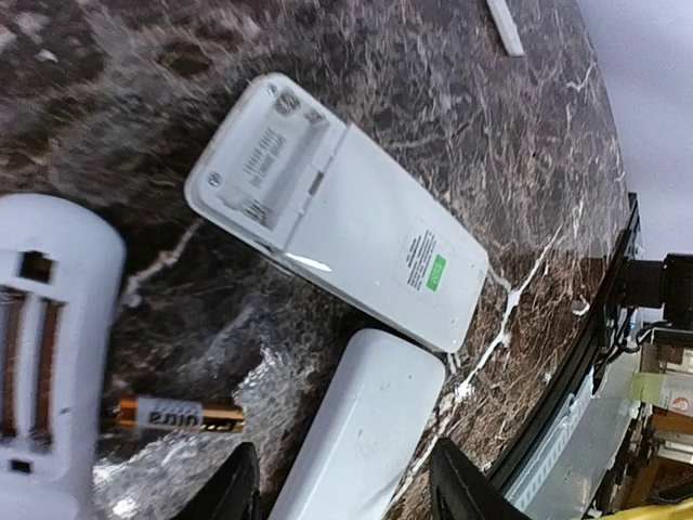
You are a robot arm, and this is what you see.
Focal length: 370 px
Operator: how far ahead of the gripper tips is the orange-gold battery seen at (138,412) along its axis
I need it in m. Just the number.
Robot: 0.006
Operator: Before approaching the orange-gold battery seen at (138,412), how far must I move horizontally and vertically to be lined up? I need it in m.
Robot: left by 0.063 / up by 0.007
